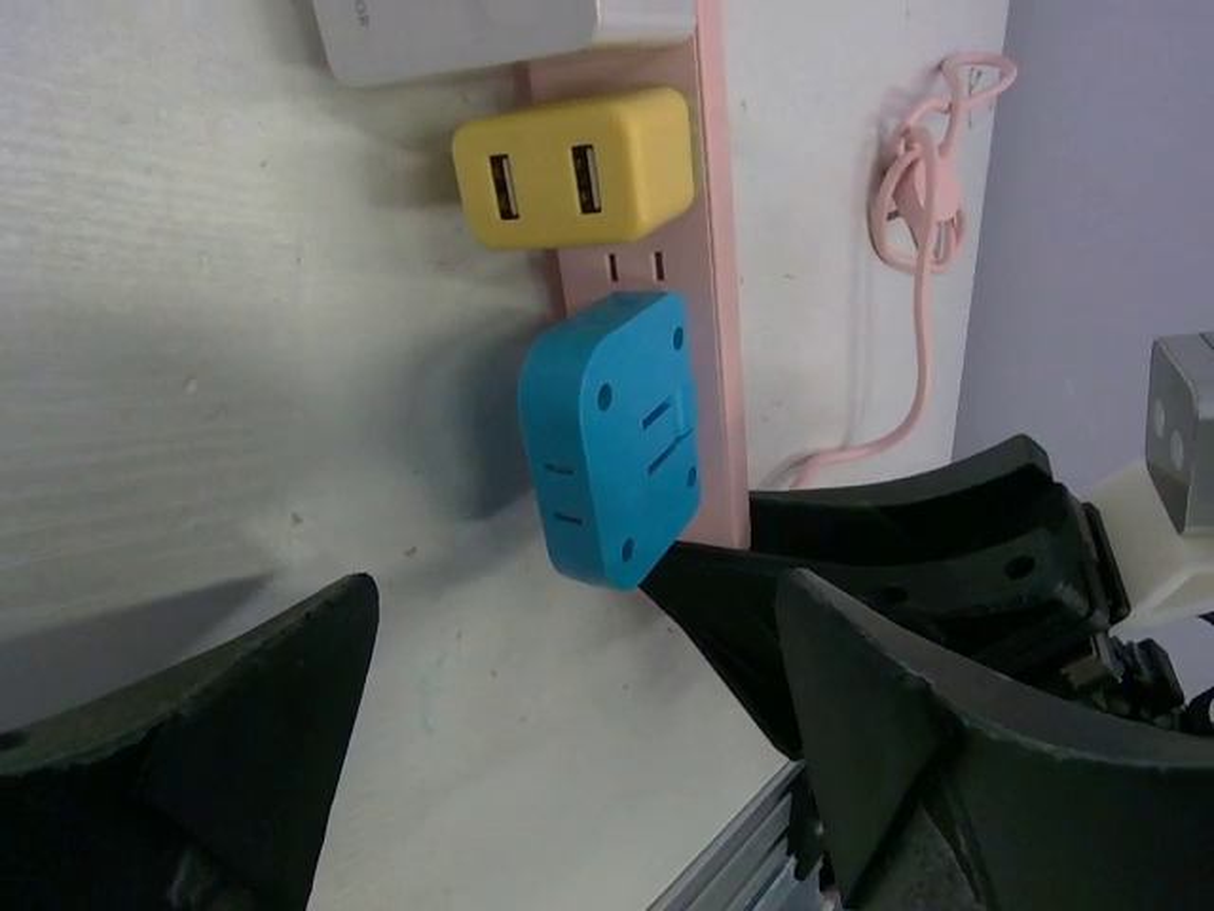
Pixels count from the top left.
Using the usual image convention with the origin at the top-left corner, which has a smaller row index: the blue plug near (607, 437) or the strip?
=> the strip
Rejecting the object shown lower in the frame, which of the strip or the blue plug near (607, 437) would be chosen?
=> the strip
